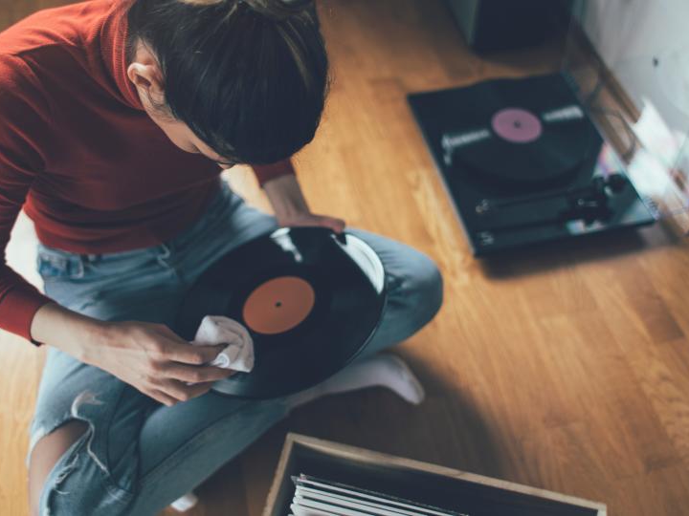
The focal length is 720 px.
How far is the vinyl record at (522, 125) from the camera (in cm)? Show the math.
Edge pixels: (444, 135), (600, 136)
Actual span: about 31.6 cm
Apparent span = sqrt((600 - 444)^2 + (136 - 135)^2) = 156 px
Depth = focal length * actual span / apparent span = 720 * 31.6 / 156 = 145.8 cm
